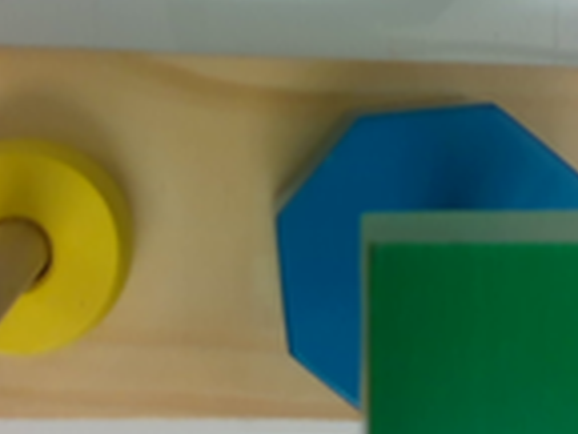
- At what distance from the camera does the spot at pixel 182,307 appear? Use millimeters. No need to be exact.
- The spot at pixel 182,307 has a depth from the camera of 294 mm.
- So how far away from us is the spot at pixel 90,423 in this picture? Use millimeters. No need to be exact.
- The spot at pixel 90,423 is at a depth of 316 mm.
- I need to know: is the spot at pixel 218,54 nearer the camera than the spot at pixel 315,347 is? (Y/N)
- N
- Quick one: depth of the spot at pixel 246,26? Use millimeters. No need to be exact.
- In this image, the depth of the spot at pixel 246,26 is roughly 306 mm.
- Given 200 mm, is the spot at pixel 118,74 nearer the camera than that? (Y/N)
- N
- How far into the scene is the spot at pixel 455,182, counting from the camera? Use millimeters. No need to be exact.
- The depth of the spot at pixel 455,182 is 261 mm.
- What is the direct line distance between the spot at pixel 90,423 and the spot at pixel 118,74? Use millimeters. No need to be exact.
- Between the spot at pixel 90,423 and the spot at pixel 118,74, the distance is 91 mm.
